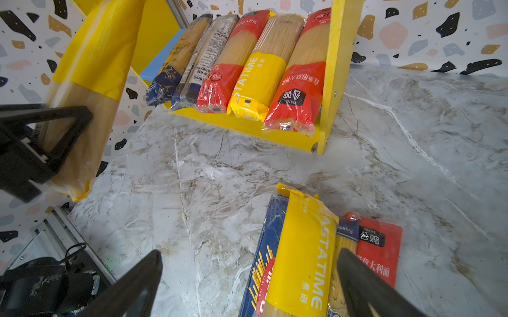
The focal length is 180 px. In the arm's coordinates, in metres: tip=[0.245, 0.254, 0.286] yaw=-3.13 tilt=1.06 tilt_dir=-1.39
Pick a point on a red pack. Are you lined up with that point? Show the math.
Red pack: pixel (378, 250)
Going straight down, the gripper lands at: (286, 269)
Offset right in the image ≈ 0.134 m
Offset up in the image ≈ 0.022 m
Image right, in the arm's axes = (cos(yaw), sin(yaw)) = (cos(-3.13), sin(-3.13)) = (-1.000, -0.012)
Image up, in the arm's axes = (-sin(yaw), cos(yaw)) = (0.012, -1.000)
Move = offset right × image right + offset up × image up = 0.134 × (-1.000, -0.012) + 0.022 × (0.012, -1.000) = (-0.134, -0.024) m
New position = tip + move = (0.245, 0.254) + (-0.134, -0.024) = (0.111, 0.230) m
Distance to move = √((-0.134)² + (-0.024)²) = 0.136 m
Lined up (within 0.02 m)? 0.136 ≥ 0.02, so no
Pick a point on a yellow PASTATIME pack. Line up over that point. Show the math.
Yellow PASTATIME pack: pixel (299, 289)
Going straight down, the gripper lands at: (286, 269)
Offset right in the image ≈ 0.013 m
Offset up in the image ≈ -0.022 m
Image right, in the arm's axes = (cos(yaw), sin(yaw)) = (cos(-3.13), sin(-3.13)) = (-1.000, -0.012)
Image up, in the arm's axes = (-sin(yaw), cos(yaw)) = (0.012, -1.000)
Move = offset right × image right + offset up × image up = 0.013 × (-1.000, -0.012) + (-0.022) × (0.012, -1.000) = (-0.013, 0.022) m
New position = tip + move = (0.245, 0.254) + (-0.013, 0.022) = (0.232, 0.276) m
Distance to move = √((-0.013)² + 0.022²) = 0.026 m
Lined up before the move (within 0.02 m)? 0.026 ≥ 0.02, so no
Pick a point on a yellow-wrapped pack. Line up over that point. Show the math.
Yellow-wrapped pack: pixel (90, 74)
Going straight down, the gripper lands at: (286, 269)
Offset right in the image ≈ -0.194 m
Offset up in the image ≈ 0.191 m
Image right, in the arm's axes = (cos(yaw), sin(yaw)) = (cos(-3.13), sin(-3.13)) = (-1.000, -0.012)
Image up, in the arm's axes = (-sin(yaw), cos(yaw)) = (0.012, -1.000)
Move = offset right × image right + offset up × image up = -0.194 × (-1.000, -0.012) + 0.191 × (0.012, -1.000) = (0.196, -0.189) m
New position = tip + move = (0.245, 0.254) + (0.196, -0.189) = (0.441, 0.065) m
Distance to move = √(0.196² + (-0.189)²) = 0.272 m
Lined up before the move (within 0.02 m)? 0.272 ≥ 0.02, so no
